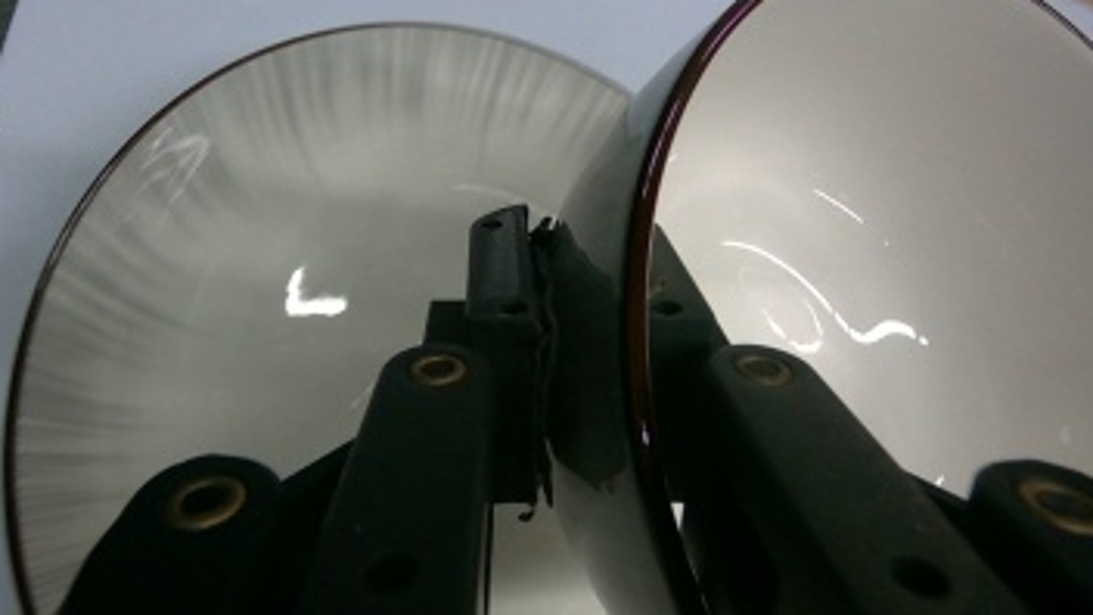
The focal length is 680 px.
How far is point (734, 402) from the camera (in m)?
0.07
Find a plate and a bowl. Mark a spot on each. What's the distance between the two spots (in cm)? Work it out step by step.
Plate: pixel (259, 225), depth ≈ 15.4 cm
Bowl: pixel (908, 181), depth ≈ 16.3 cm
Offset across the image ≈ 15.5 cm
Depth offset = 16.3 - 15.4 = 0.9 cm
Distance = sqrt(offset across the image^2 + depth offset^2) = sqrt(15.5^2 + 0.9^2) = 15.5 cm
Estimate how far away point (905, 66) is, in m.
0.14
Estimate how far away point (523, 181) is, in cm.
18.9
